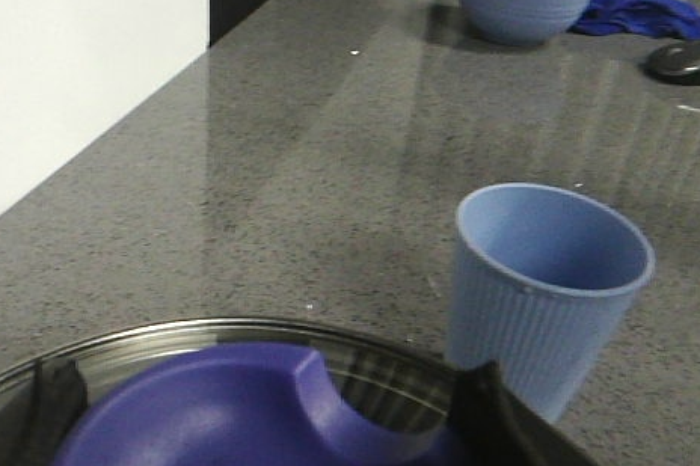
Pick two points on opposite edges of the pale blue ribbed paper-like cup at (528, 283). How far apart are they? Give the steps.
Actual size: about 8.0 cm
Opposite edges: (457, 241), (611, 333)
Apparent size = sqrt((611 - 457)^2 + (333 - 241)^2) = 179 px
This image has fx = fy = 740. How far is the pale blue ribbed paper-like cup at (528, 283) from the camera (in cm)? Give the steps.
Distance from the camera = focal length * actual size / apparent size = 740 * 8.0 / 179 = 33.1 cm
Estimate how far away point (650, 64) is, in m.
0.77
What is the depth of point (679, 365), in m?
0.42
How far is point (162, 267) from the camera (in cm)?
44.2
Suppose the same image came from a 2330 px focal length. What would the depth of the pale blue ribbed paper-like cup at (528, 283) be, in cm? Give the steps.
Distance from the camera = focal length * actual size / apparent size = 2330 * 8.0 / 179 = 104.1 cm
